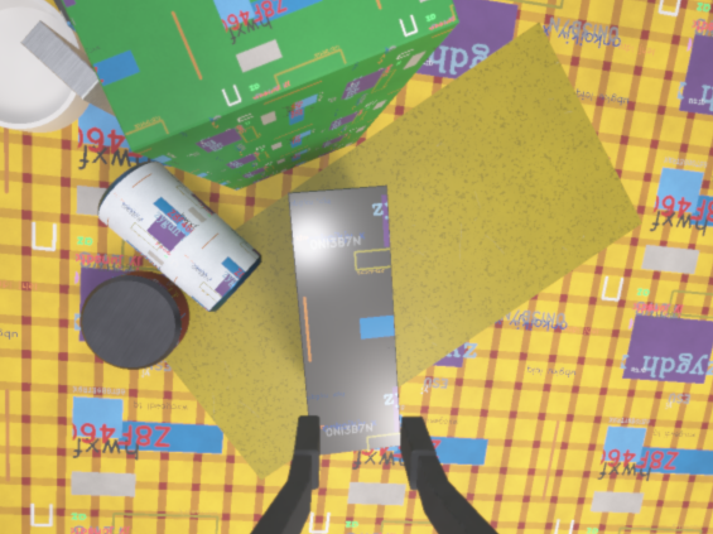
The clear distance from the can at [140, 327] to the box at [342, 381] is 0.104 meters.
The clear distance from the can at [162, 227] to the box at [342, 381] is 0.029 meters.
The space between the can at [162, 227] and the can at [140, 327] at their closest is 0.012 meters.
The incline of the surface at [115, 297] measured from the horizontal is 0°.
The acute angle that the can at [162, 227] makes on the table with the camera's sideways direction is 44°.
